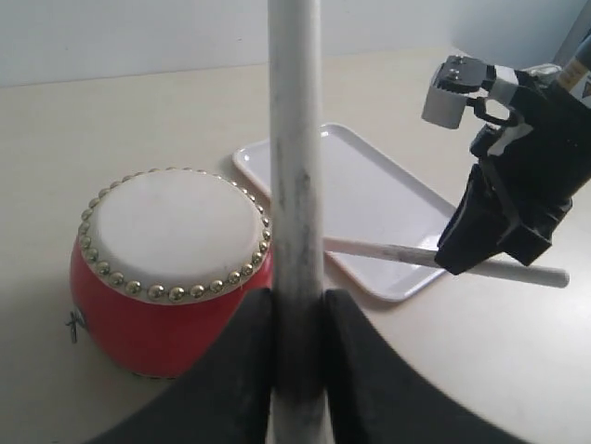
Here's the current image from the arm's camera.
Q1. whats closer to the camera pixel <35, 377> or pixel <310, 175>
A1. Pixel <310, 175>

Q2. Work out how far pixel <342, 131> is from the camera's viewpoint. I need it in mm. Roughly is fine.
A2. 631 mm

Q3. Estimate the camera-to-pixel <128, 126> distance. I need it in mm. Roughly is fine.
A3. 552 mm

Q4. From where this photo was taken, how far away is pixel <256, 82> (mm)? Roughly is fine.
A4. 699 mm

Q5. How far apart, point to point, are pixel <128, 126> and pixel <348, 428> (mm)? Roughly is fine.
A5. 537 mm

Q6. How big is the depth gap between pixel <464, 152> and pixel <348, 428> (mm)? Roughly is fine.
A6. 581 mm

